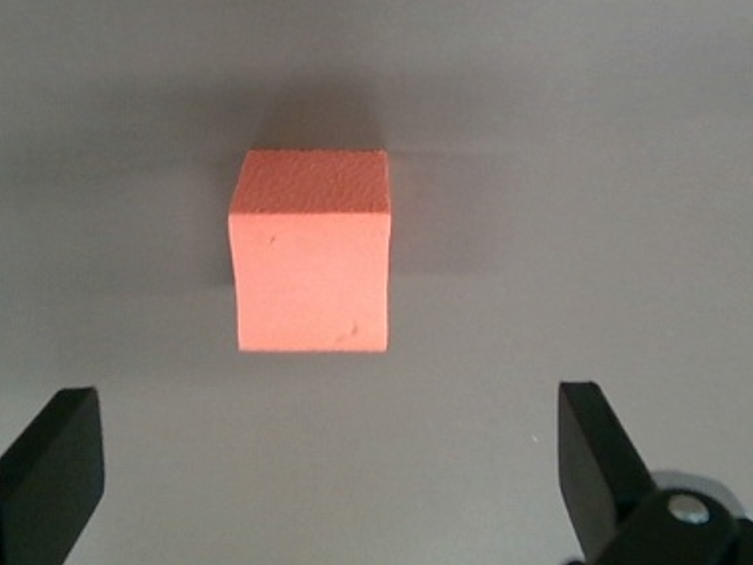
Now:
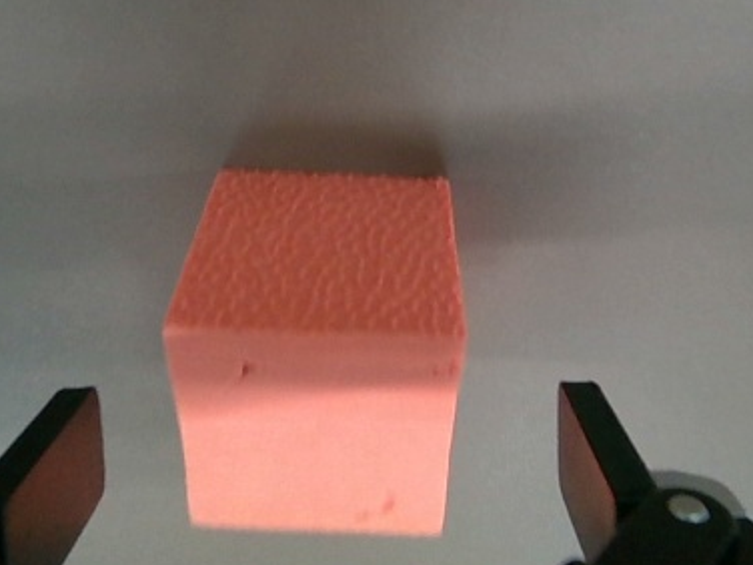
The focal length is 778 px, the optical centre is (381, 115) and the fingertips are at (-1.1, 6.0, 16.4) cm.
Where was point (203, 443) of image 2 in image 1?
[248, 288]
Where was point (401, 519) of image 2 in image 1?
[362, 340]
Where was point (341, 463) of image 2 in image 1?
[326, 299]
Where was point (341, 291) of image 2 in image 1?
[323, 198]
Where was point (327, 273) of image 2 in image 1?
[315, 192]
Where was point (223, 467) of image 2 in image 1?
[259, 305]
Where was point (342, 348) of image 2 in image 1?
[325, 224]
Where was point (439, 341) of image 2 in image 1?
[376, 217]
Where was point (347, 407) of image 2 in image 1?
[328, 259]
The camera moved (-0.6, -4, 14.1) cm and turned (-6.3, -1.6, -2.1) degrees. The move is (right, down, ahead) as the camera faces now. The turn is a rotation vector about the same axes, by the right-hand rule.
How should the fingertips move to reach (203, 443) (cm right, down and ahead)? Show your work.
In image 1: (248, 288)
Lens distortion: small
Corrected for the turn = (248, 288) rotated by (6.3, 1.6, 2.1) degrees = (268, 195)
Shift in y = 195 - 443 = -248 px
Pixels from centre = 195 - 115 = 80 px
Depth = (focal length * move down - pixels from centre * move ahead) / shift = (778 * (-4) - 80 * 14.1) / (-248) = (-3112 - 1128) / (-248) = -4240 / (-248) = 17.1 cm
Right of the camera = (x - centre x) * depth / focal length = (203 - 381) * 17.1 / 778 = -3.9 cm
Down from the camera = (y - centre y) * depth / focal length = (443 - 115) * 17.1 / 778 = 7.2 cm
From the fingertips = (right, down, depth) - fingertips = (-3.9, 7.2, 17.1) - (-1.1, 6.0, 16.4) = (-2.8, 1.2, 0.7) cm
Would closing now pinch that exact spot? maybe
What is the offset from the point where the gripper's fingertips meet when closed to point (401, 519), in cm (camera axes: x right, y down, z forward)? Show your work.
In image 1: (362, 340)
Lens distortion: small
Corrected for the turn = (362, 340) rotated by (6.3, 1.6, 2.1) degrees = (377, 249)
Shift in y = 249 - 519 = -270 px
Pixels from centre = 249 - 115 = 134 px
Depth = (focal length * move down - pixels from centre * move ahead) / shift = (778 * (-4) - 134 * 14.1) / (-270) = (-3112 - 1889.4) / (-270) = -5001.4 / (-270) = 18.5 cm
Right of the camera = (x - centre x) * depth / focal length = (401 - 381) * 18.5 / 778 = 0.5 cm
Down from the camera = (y - centre y) * depth / focal length = (519 - 115) * 18.5 / 778 = 9.6 cm
From the fingertips = (right, down, depth) - fingertips = (0.5, 9.6, 18.5) - (-1.1, 6.0, 16.4) = (1.6, 3.6, 2.1) cm
Would closing now pinch that exact spot? no
